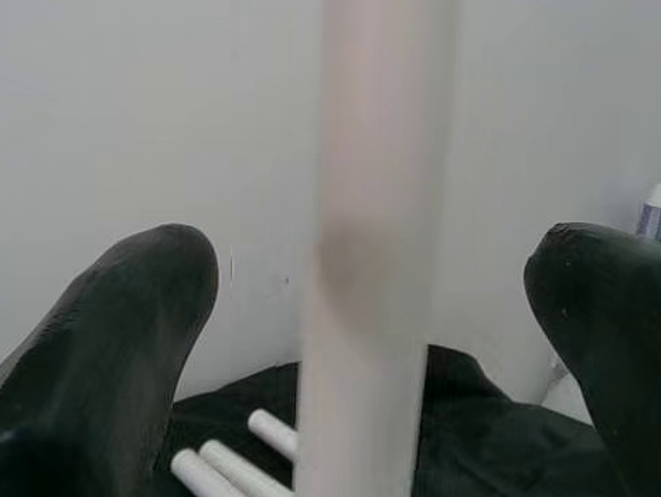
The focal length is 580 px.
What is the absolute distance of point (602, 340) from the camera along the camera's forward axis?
8.0 cm

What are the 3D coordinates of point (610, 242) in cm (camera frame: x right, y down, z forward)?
(4.2, -0.1, 8.5)

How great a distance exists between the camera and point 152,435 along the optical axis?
72 mm

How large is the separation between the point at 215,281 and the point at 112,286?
3.0 cm

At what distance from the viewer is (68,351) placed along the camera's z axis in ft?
0.202

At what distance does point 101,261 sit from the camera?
8.3 centimetres

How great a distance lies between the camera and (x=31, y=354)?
0.202 ft

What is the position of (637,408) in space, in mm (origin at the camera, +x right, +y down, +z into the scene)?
(38, 20, 72)

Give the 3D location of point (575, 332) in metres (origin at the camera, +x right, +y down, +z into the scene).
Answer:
(0.038, 0.013, 0.088)

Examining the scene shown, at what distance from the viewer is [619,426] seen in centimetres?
7.6

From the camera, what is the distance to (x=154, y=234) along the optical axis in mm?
93

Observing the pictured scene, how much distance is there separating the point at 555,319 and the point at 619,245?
1.8cm

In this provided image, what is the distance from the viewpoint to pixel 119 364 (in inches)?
2.54

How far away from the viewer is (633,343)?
73 millimetres
